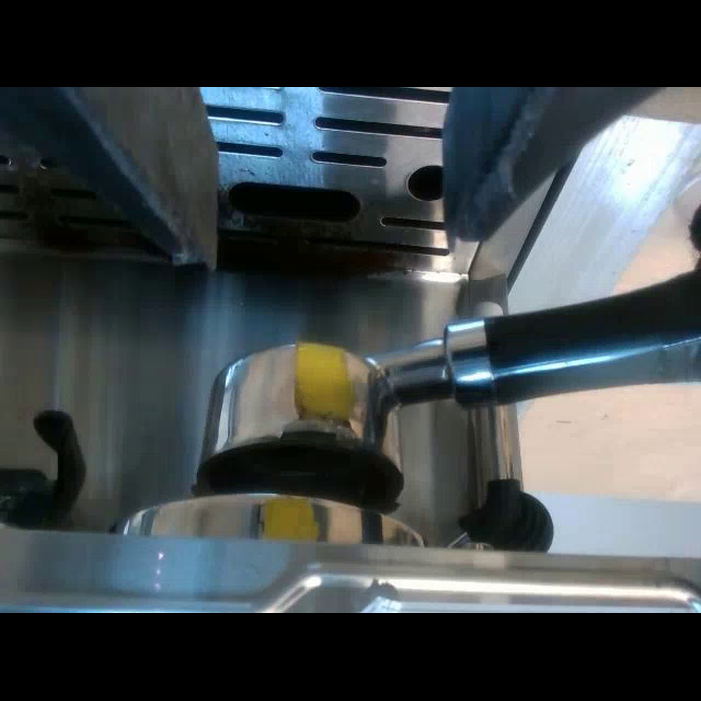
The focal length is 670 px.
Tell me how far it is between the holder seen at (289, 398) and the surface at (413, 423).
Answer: About 4.2 in, straight-line.
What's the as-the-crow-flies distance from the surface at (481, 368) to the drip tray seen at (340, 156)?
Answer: 4.6 in or so.
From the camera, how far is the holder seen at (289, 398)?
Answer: Close to 7.4 in.
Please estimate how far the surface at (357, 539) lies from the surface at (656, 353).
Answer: approx 3.7 in
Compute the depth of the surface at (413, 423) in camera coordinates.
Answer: Approximately 11.2 in.
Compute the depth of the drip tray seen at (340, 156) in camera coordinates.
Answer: 10.6 in or so.
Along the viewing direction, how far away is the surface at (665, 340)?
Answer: It's roughly 7.0 in from the lens.
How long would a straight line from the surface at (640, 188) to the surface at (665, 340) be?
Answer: Somewhere around 5.3 in.
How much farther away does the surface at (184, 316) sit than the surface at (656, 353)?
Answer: 5.0 in farther.
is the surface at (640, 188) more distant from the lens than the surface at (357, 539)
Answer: Yes
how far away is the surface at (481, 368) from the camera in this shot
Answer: About 7.6 in from the camera.
